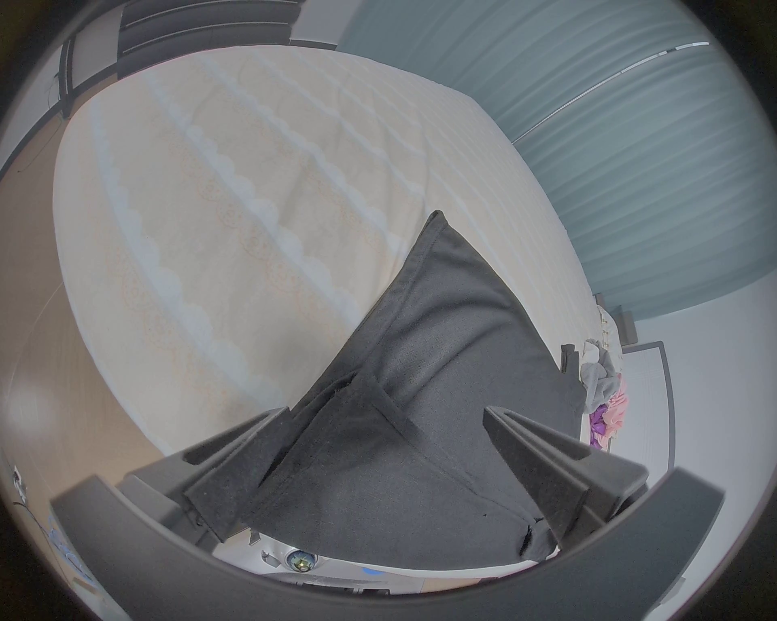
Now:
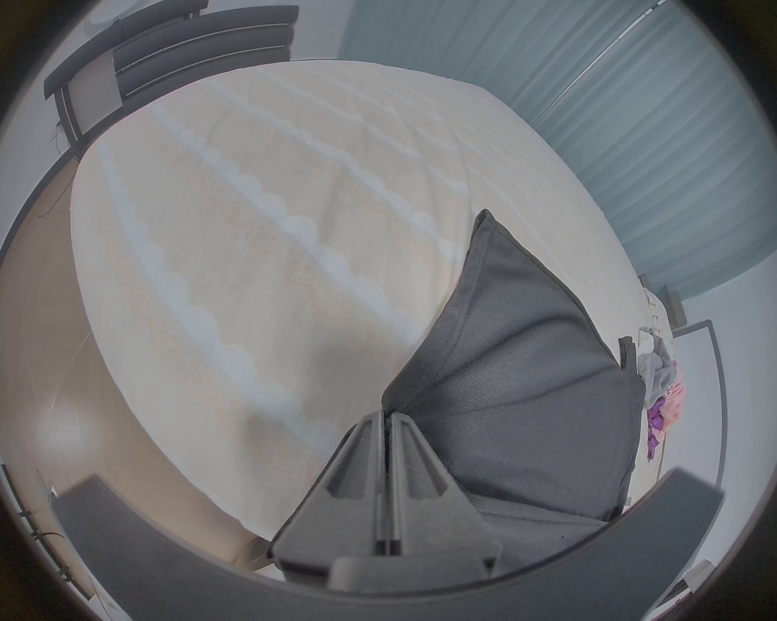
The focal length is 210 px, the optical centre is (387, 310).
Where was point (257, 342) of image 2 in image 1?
[215, 303]
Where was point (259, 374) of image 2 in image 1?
[214, 331]
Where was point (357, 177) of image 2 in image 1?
[322, 170]
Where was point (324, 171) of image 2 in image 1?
[293, 160]
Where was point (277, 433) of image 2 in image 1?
[225, 384]
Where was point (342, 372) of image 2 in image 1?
[285, 336]
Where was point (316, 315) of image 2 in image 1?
[268, 286]
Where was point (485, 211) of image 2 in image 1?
[437, 212]
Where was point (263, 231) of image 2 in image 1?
[231, 209]
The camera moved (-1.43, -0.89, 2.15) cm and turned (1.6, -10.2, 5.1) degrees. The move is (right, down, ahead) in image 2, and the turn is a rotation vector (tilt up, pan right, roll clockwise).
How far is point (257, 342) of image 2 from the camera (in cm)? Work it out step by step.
Match in image 1: (215, 303)
Lens distortion: too large to triangulate
Depth by eye: about 9.4 cm
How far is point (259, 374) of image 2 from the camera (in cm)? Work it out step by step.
Match in image 1: (214, 331)
Lens distortion: too large to triangulate
Depth by eye: about 9.1 cm
